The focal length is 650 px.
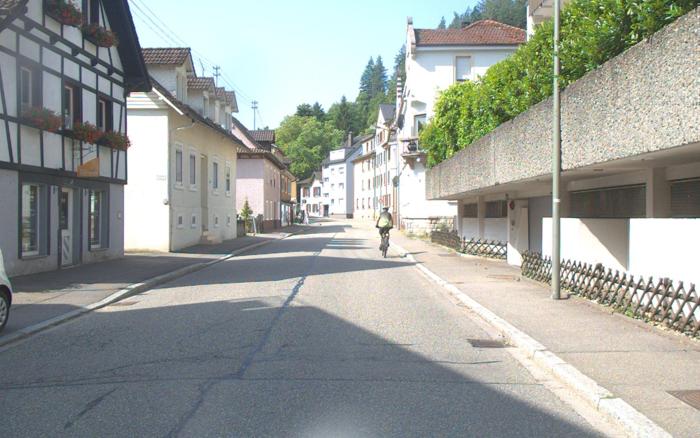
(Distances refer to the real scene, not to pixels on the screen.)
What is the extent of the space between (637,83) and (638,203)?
472cm

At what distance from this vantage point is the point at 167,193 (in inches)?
979

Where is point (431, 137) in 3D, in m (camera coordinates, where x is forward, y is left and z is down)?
(26.53, -3.32, -3.18)

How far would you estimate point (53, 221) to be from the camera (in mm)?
16302

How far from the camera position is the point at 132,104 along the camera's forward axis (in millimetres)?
24744

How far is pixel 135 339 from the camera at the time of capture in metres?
8.22

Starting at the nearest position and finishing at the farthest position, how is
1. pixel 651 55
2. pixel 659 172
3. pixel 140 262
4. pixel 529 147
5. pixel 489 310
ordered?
pixel 651 55 → pixel 489 310 → pixel 659 172 → pixel 529 147 → pixel 140 262

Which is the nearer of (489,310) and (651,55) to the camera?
(651,55)

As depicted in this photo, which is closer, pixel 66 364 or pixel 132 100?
pixel 66 364

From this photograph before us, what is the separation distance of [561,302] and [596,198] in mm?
4804

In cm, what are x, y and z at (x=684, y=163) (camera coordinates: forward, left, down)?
(1037, -537, -84)

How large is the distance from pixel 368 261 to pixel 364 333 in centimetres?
1295

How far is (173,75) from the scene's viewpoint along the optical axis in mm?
25669

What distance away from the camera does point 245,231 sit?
1608 inches

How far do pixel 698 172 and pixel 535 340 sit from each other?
4526mm

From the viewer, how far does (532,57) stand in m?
12.5

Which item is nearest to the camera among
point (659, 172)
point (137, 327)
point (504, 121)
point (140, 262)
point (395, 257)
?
point (137, 327)

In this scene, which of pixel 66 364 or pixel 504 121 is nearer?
pixel 66 364

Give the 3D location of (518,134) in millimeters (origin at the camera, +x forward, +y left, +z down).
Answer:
(13791, -3600, -1712)

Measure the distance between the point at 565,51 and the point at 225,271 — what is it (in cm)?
1159

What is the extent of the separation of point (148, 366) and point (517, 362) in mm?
3827

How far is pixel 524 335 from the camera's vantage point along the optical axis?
795 cm

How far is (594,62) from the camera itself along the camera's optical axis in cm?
958
